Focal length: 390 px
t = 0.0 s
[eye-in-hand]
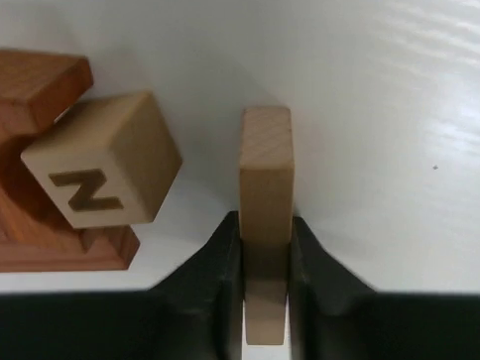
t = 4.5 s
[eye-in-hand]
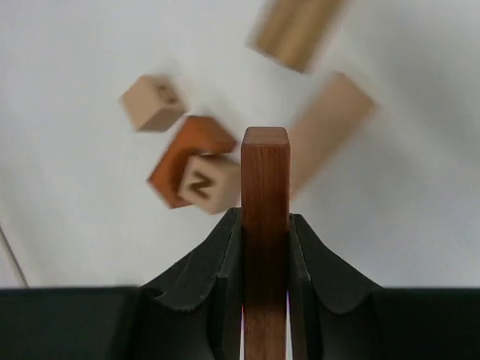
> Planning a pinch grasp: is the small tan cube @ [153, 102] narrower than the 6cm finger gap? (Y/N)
Y
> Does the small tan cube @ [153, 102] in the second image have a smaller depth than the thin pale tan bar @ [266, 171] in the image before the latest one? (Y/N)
N
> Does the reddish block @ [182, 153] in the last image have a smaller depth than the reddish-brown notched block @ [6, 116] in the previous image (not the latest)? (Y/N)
N
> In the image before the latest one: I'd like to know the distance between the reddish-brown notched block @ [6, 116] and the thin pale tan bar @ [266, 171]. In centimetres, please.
About 6.9cm
